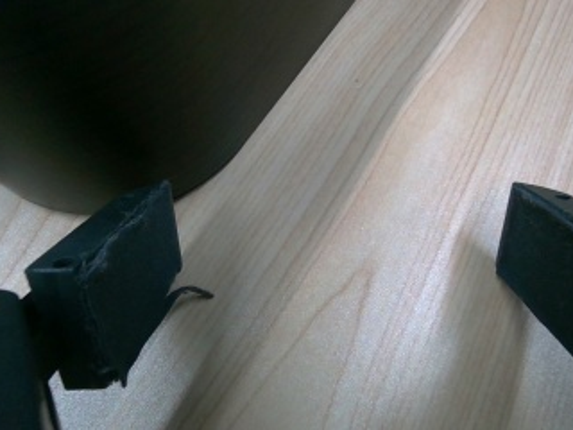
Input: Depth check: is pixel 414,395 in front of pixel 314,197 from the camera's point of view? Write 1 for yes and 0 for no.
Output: 1
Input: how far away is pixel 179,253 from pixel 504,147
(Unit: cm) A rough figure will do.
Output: 9
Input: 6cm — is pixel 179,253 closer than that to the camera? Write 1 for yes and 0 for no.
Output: 0
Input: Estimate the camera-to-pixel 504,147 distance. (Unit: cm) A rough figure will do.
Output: 11
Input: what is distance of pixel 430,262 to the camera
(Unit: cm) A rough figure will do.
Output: 10
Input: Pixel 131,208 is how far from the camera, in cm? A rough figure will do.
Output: 7
